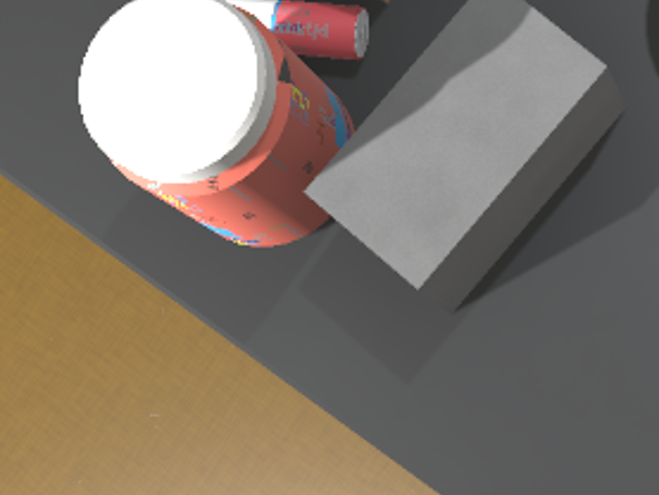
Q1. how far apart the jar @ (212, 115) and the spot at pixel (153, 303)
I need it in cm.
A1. approximately 85.1 centimeters

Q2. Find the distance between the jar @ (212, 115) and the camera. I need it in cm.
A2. approximately 61.3 centimeters

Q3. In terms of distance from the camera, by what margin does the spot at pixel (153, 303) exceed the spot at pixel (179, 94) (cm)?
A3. approximately 83.9 centimeters

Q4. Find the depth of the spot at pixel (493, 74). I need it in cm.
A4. approximately 65.1 centimeters

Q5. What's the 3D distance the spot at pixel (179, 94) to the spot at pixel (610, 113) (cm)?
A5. approximately 15.0 centimeters

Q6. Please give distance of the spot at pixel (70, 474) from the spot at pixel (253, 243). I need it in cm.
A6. approximately 77.5 centimeters

